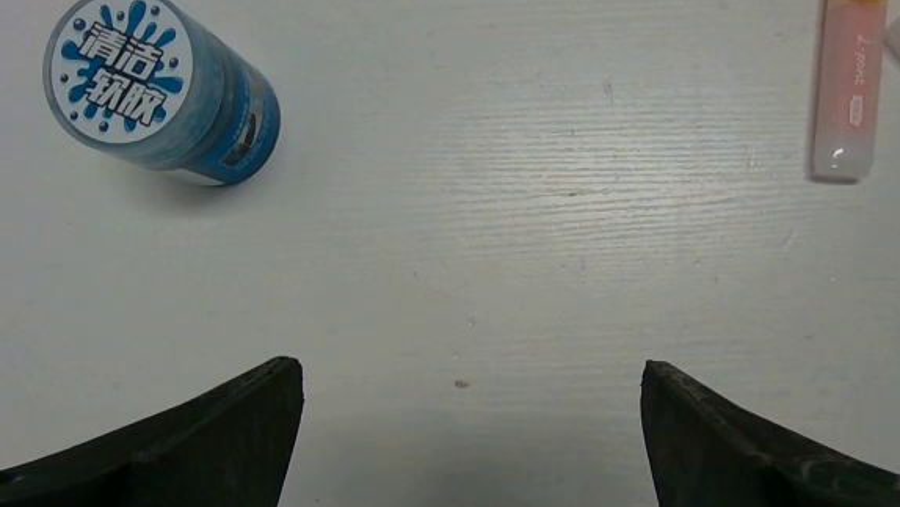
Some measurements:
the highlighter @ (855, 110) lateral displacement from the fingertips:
160 mm right
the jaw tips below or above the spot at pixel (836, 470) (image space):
above
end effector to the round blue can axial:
126 mm
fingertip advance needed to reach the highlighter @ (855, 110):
147 mm
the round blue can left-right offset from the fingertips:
126 mm left
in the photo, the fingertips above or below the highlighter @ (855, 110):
below
